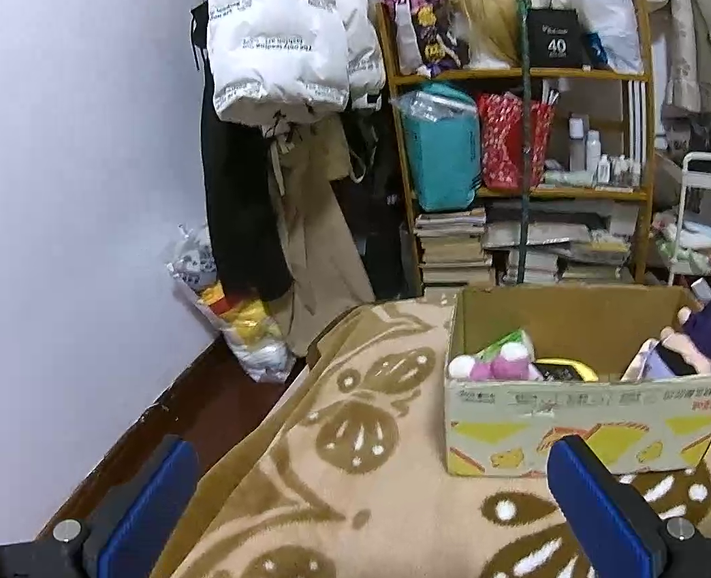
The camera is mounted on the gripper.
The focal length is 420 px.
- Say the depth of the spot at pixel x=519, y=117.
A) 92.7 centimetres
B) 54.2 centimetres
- A) 92.7 centimetres
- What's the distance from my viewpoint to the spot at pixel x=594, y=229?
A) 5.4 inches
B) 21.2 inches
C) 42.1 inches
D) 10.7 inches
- C) 42.1 inches
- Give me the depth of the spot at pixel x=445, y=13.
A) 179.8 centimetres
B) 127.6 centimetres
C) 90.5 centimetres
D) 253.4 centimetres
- C) 90.5 centimetres
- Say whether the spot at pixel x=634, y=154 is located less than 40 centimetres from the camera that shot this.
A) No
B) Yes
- A) No
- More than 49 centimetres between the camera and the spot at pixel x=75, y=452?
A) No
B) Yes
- B) Yes
